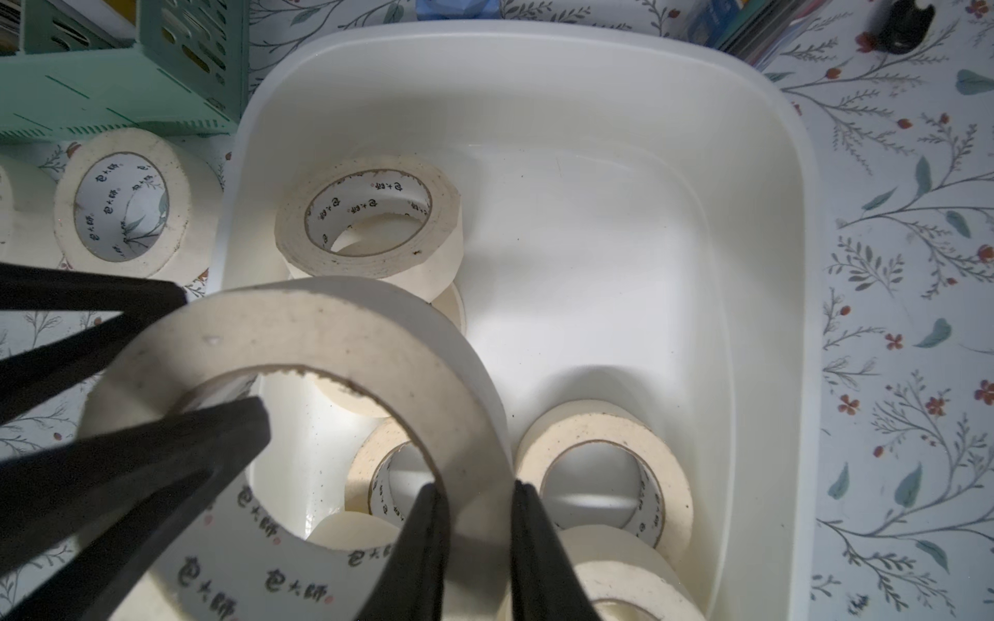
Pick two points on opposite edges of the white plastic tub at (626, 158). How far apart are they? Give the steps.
True size ≈ 35.3 cm
Edges: (294, 54), (818, 401)
Apparent size = √((818 − 294)² + (401 − 54)²) = 628 px
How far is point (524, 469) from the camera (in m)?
0.240
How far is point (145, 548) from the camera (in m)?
0.086
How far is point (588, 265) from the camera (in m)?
0.277
